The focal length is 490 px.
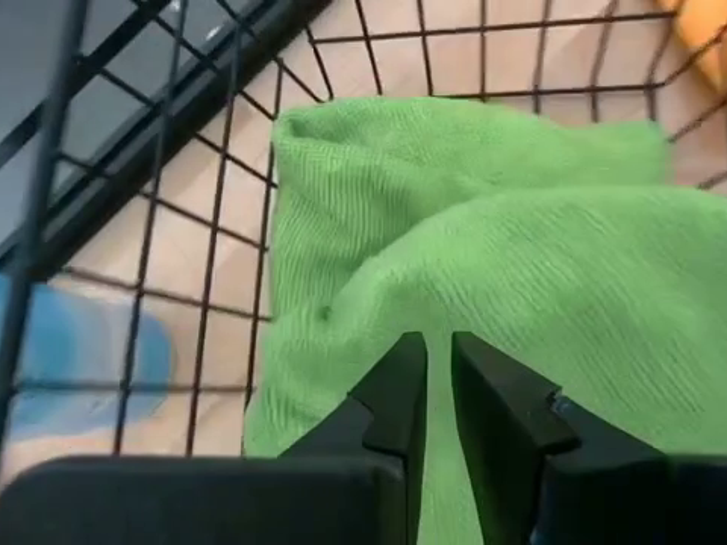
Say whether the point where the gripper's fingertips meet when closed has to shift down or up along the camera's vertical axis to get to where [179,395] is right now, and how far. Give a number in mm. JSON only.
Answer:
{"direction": "down", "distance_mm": 39}

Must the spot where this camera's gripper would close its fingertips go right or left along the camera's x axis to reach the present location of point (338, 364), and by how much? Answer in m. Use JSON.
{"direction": "left", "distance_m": 0.024}

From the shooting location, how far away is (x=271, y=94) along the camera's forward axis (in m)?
0.267

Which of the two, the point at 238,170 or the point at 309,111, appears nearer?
the point at 309,111

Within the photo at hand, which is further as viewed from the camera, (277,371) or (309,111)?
(309,111)

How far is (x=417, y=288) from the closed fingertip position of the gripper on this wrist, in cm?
3.8

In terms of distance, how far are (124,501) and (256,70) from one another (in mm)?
268

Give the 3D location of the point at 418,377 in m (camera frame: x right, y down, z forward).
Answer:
(0.009, 0.018, 0.082)

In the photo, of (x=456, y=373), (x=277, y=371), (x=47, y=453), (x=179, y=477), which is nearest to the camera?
(x=179, y=477)

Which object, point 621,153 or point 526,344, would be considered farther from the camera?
point 621,153

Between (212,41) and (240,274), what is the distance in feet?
0.445

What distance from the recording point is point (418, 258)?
147mm

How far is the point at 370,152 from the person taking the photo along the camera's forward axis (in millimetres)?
185

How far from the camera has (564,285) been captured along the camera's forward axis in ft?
0.448

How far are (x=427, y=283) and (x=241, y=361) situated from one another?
0.124 meters

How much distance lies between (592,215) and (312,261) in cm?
9.9

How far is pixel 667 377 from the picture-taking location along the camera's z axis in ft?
0.437

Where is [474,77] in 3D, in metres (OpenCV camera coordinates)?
(0.056, -0.098, 0.244)

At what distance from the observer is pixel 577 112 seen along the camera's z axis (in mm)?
226

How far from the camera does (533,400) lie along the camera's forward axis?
0.071 metres

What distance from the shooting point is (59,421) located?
0.191m

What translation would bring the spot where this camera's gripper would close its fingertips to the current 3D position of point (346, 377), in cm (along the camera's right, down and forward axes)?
(-2.2, 1.3, 4.7)

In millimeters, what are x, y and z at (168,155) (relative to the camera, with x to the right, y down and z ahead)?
(-104, -63, 268)

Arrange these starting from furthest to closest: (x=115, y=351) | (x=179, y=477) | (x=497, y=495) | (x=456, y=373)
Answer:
(x=115, y=351) > (x=456, y=373) > (x=497, y=495) > (x=179, y=477)

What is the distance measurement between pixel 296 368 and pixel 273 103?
0.162 meters

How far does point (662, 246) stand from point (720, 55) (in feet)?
0.410

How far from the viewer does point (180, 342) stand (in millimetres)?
246
